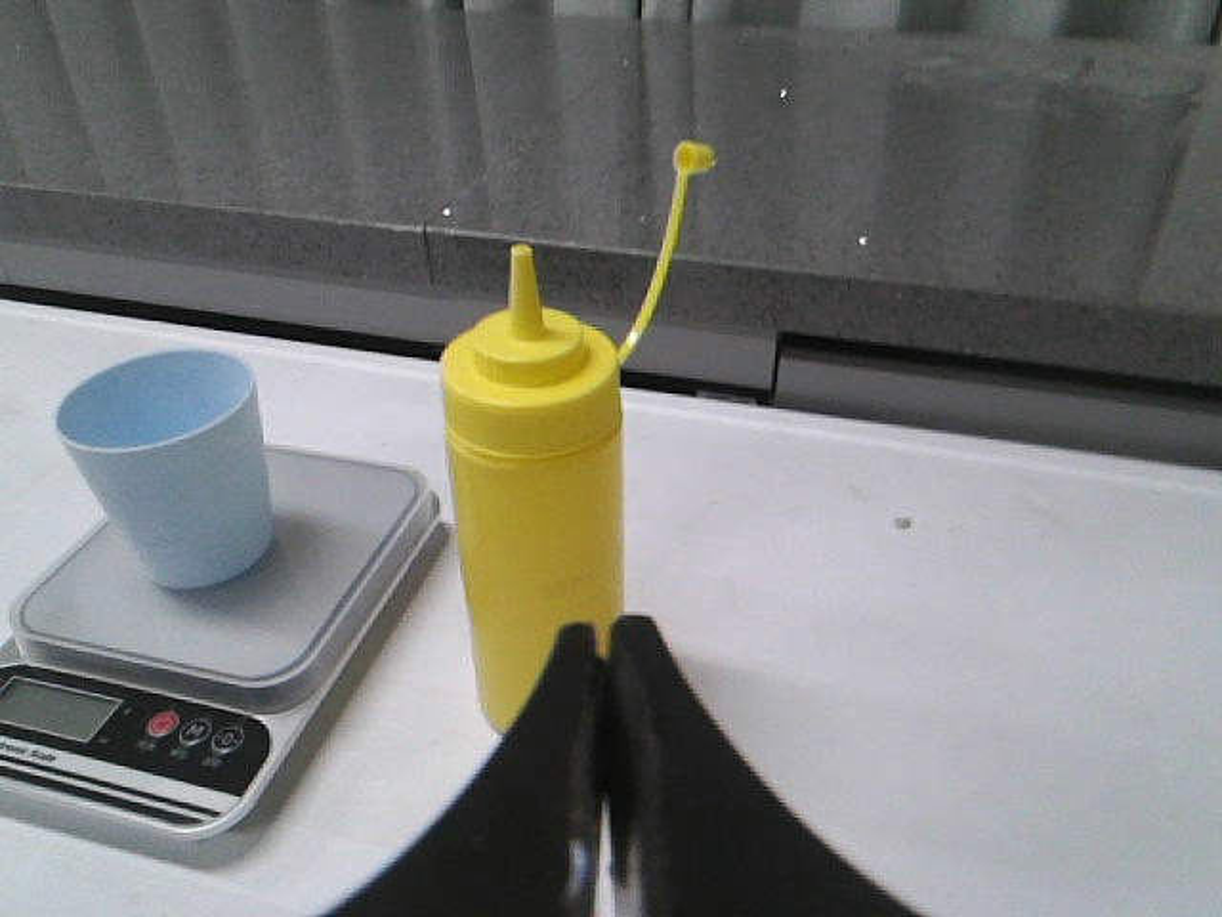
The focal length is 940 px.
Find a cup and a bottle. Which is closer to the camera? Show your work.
Cup: pixel (138, 425), depth ≈ 39.9 cm
Bottle: pixel (531, 373), depth ≈ 30.3 cm
Compare the depths: 30.3 < 39.9
Closer to the camera: bottle
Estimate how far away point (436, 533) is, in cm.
49.0
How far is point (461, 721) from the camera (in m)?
0.395
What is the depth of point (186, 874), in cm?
34.1
